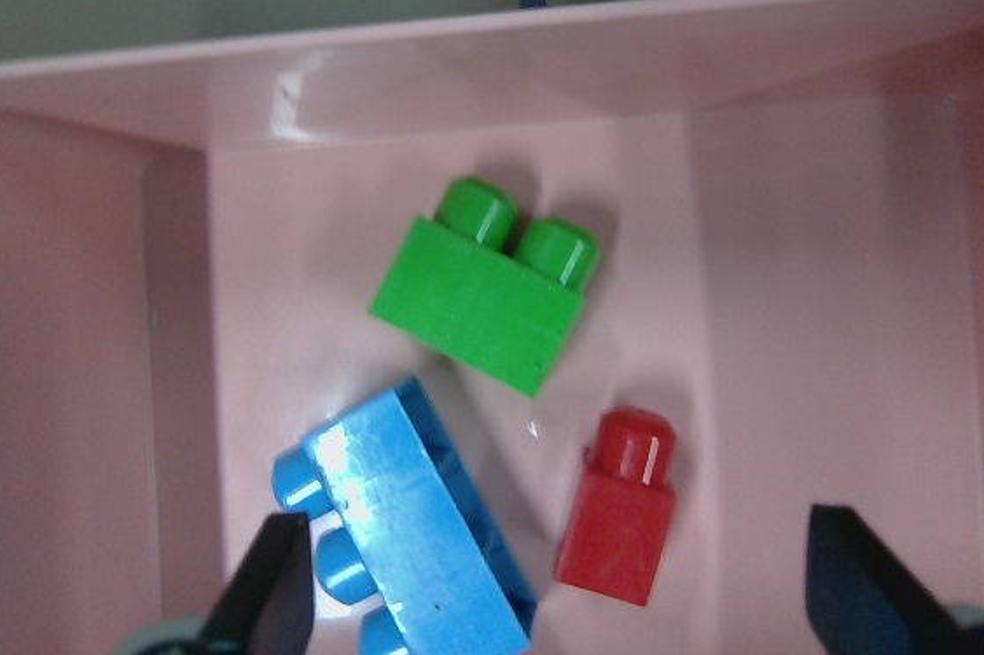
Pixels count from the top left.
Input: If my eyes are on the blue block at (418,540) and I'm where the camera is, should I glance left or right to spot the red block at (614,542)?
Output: right
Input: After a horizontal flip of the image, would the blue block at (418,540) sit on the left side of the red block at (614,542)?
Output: no
